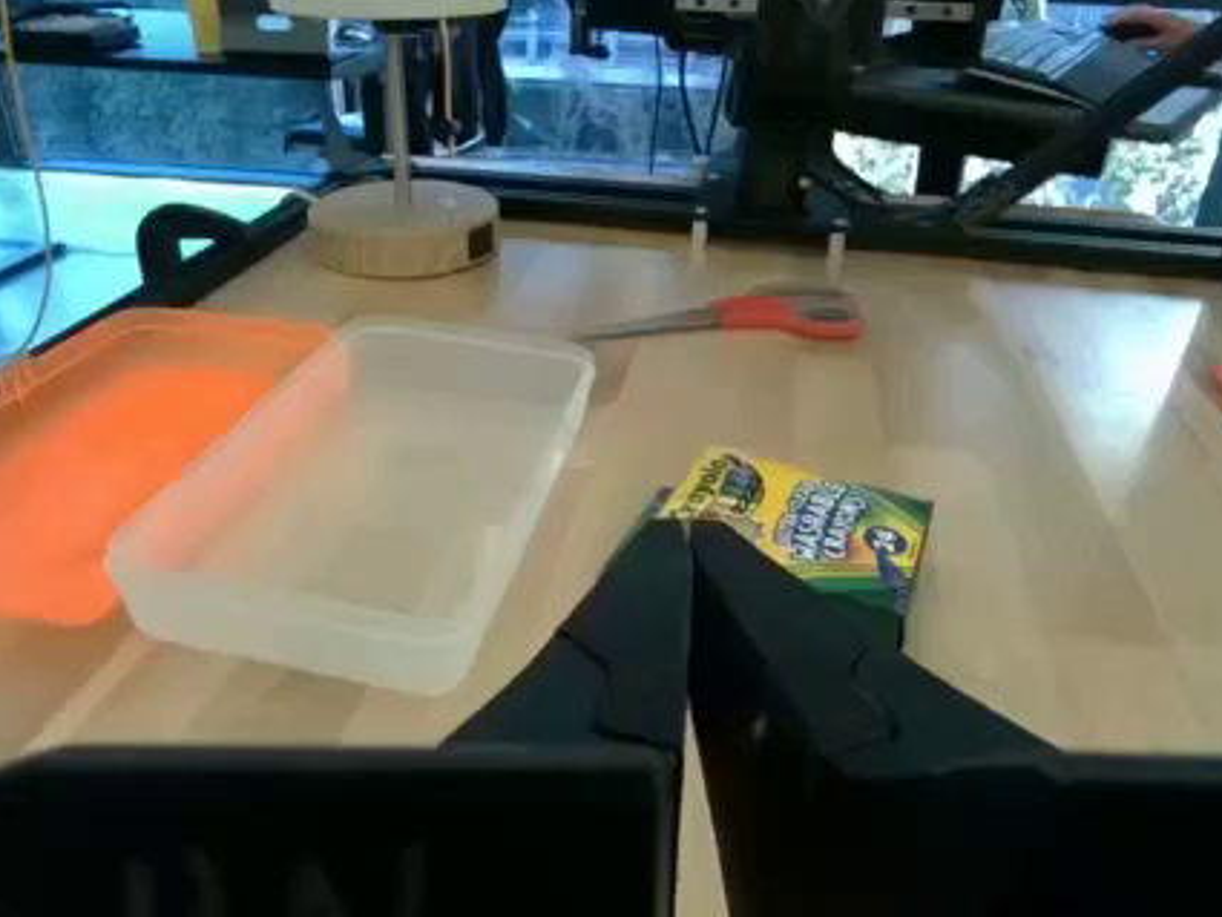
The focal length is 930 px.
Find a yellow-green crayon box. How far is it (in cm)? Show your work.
Pixel: (841, 530)
Edge pixels: (665, 501), (919, 574)
Span in the image = sqrt((919 - 665)^2 + (574 - 501)^2) = 264 px
Actual span: about 9.8 cm
Depth = focal length * actual span / span in the image = 930 * 9.8 / 264 = 34.5 cm
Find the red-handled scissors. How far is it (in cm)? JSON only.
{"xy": [809, 311], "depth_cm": 59.7}
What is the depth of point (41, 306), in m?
2.637
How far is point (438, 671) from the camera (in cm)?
30.6
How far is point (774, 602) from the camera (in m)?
0.082
